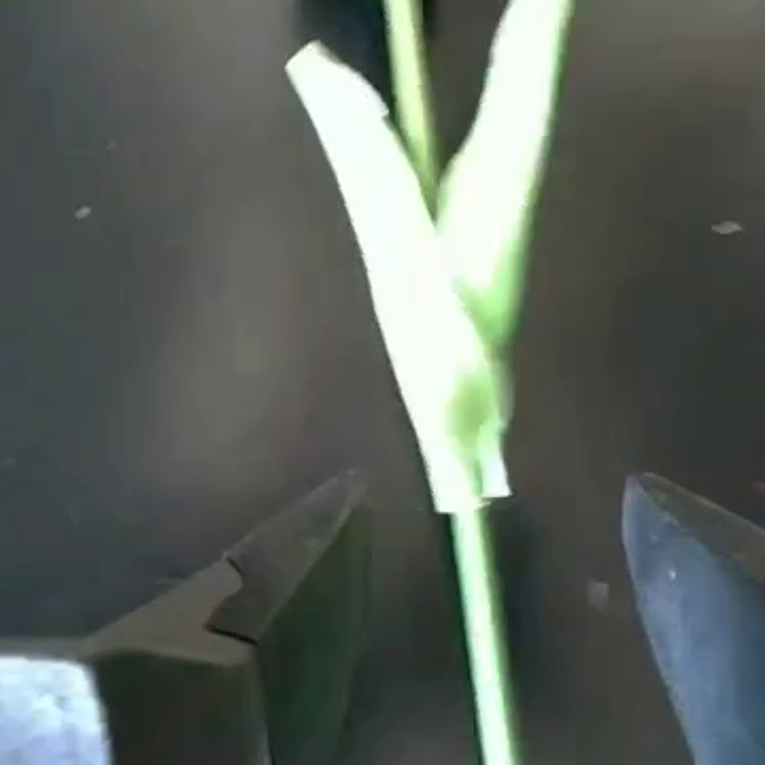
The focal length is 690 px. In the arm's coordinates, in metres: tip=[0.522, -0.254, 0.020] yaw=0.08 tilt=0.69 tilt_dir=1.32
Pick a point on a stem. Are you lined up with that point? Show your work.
Stem: pixel (481, 606)
Spot straight below the gripper: (475, 520)
Gap right in the picture ≈ 0.001 m
Gap up in the picture ≈ -0.015 m
Picture right, in the arm's axes = (cos(yaw), sin(yaw)) = (cos(0.08), sin(0.08)) = (0.997, 0.080)
Picture up, in the arm's axes = (-sin(yaw), cos(yaw)) = (-0.080, 0.997)
Move = gap right · picture right + gap up · picture up = 0.001 · (0.997, 0.080) + (-0.015) · (-0.080, 0.997) = (0.002, -0.015) m
Target = tip + move = (0.522, -0.254) + (0.002, -0.015) = (0.524, -0.269) m
Distance to move = √(0.002² + (-0.015)²) = 0.015 m
Lined up (within 0.02 m)? 0.015 < 0.02, so yes
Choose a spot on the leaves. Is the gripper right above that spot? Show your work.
Leaves: pixel (451, 319)
Spot straight below the gripper: (475, 520)
Gap right in the picture ≈ -0.006 m
Gap up in the picture ≈ 0.035 m
Picture right, in the arm's axes = (cos(yaw), sin(yaw)) = (cos(0.08), sin(0.08)) = (0.997, 0.080)
Picture up, in the arm's axes = (-sin(yaw), cos(yaw)) = (-0.080, 0.997)
Move = gap right · picture right + gap up · picture up = -0.006 · (0.997, 0.080) + 0.035 · (-0.080, 0.997) = (-0.009, 0.034) m
Target = tip + move = (0.522, -0.254) + (-0.009, 0.034) = (0.513, -0.220) m
Distance to move = √((-0.009)² + 0.034²) = 0.035 m
Lined up (within 0.02 m)? 0.035 ≥ 0.02, so no
